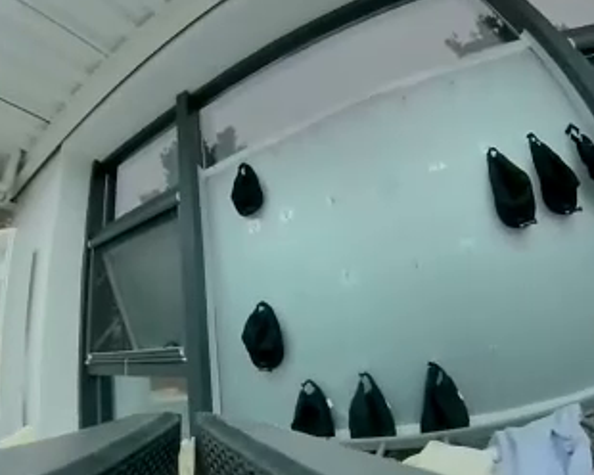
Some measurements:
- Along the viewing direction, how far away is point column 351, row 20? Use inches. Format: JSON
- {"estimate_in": 55}
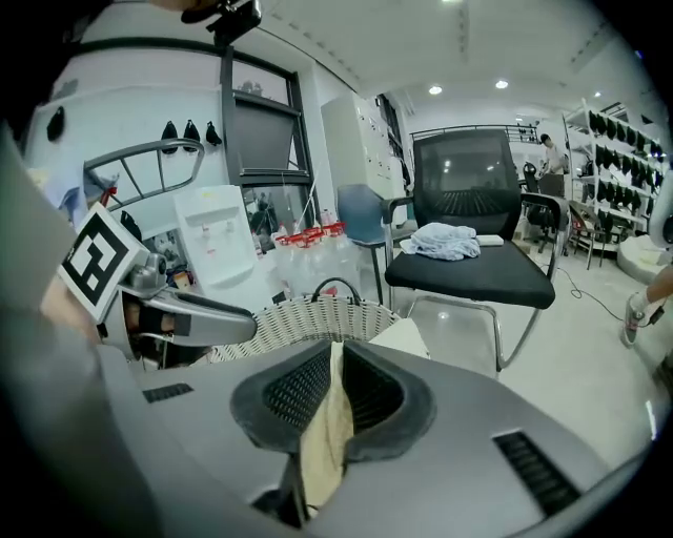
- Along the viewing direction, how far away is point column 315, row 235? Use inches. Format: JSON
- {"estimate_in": 29}
